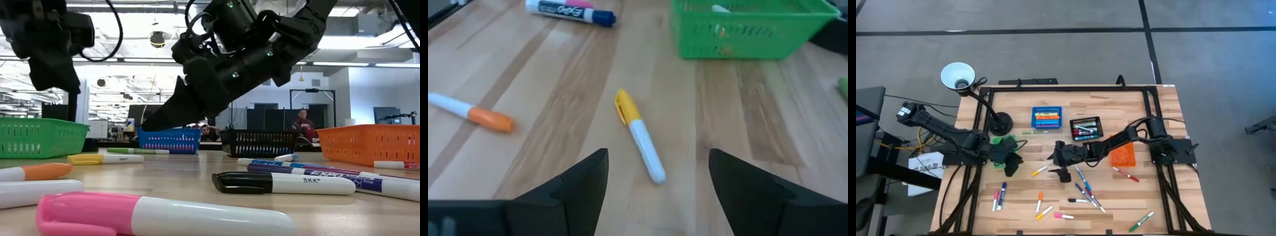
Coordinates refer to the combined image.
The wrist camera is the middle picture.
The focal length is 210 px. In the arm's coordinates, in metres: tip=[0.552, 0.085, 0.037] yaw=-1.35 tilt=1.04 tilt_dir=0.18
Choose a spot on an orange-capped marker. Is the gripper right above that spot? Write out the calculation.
Orange-capped marker: at (485, 115)
Spot straight below the gripper: (649, 189)
Offset right in the image ~ -0.130 m
Offset up in the image ~ 0.053 m
Image right, in the arm's axes = (cos(yaw), sin(yaw)) = (cos(-1.35), sin(-1.35)) = (0.219, -0.976)
Image up, in the arm's axes = (-sin(yaw), cos(yaw)) = (0.976, 0.219)
Move = offset right * image right + offset up * image up = -0.130 * (0.219, -0.976) + 0.053 * (0.976, 0.219) = (0.023, 0.138) m
Goal = tip + move = (0.552, 0.085) + (0.023, 0.138) = (0.575, 0.223) m
Length of the move = sqrt(0.023**2 + 0.138**2) = 0.140 m
Lined up (within 0.02 m)? 0.140 >= 0.02, so no
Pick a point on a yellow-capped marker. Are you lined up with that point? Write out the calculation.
Yellow-capped marker: at (639, 133)
Spot straight below the gripper: (649, 189)
Offset right in the image ~ -0.008 m
Offset up in the image ~ 0.039 m
Image right, in the arm's axes = (cos(yaw), sin(yaw)) = (cos(-1.35), sin(-1.35)) = (0.219, -0.976)
Image up, in the arm's axes = (-sin(yaw), cos(yaw)) = (0.976, 0.219)
Move = offset right * image right + offset up * image up = -0.008 * (0.219, -0.976) + 0.039 * (0.976, 0.219) = (0.036, 0.016) m
Goal = tip + move = (0.552, 0.085) + (0.036, 0.016) = (0.588, 0.101) m
Length of the move = sqrt(0.036**2 + 0.016**2) = 0.039 m
Lined up (within 0.02 m)? 0.039 >= 0.02, so no
